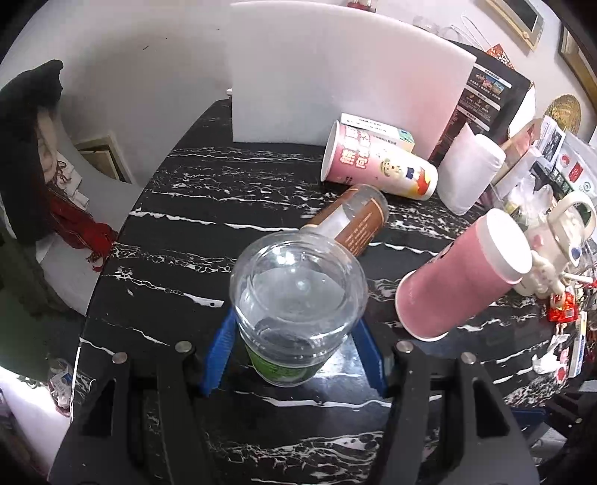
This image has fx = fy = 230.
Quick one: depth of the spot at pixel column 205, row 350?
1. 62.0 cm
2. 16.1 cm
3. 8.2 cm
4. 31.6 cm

3. 8.2 cm

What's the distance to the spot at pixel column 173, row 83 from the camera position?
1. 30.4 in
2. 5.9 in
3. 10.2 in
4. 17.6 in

4. 17.6 in

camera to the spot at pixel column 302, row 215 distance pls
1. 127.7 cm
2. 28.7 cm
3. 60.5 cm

2. 28.7 cm

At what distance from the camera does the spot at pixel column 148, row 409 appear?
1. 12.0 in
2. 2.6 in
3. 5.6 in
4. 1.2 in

3. 5.6 in

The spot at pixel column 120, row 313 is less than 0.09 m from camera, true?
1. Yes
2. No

2. No

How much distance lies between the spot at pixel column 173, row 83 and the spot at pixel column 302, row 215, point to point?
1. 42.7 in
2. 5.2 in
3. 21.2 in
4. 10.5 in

3. 21.2 in

